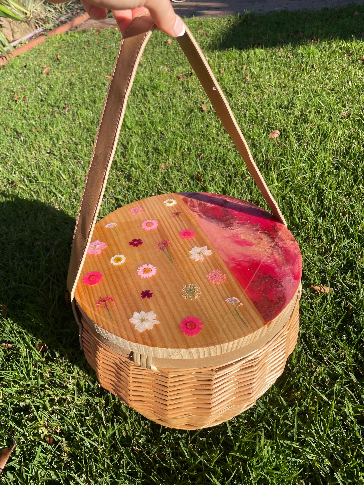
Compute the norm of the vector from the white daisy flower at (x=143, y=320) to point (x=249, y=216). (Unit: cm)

roughly 25.1 cm

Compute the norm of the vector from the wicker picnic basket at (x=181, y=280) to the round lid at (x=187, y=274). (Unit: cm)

roughly 1.4 cm

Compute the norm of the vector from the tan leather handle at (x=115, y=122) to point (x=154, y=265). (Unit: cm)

roughly 21.7 cm

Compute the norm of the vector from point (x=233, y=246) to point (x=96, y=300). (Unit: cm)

roughly 20.4 cm

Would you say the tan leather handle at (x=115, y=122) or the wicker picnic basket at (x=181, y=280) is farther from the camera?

the wicker picnic basket

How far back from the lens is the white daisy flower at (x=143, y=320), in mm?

roughly 667 mm

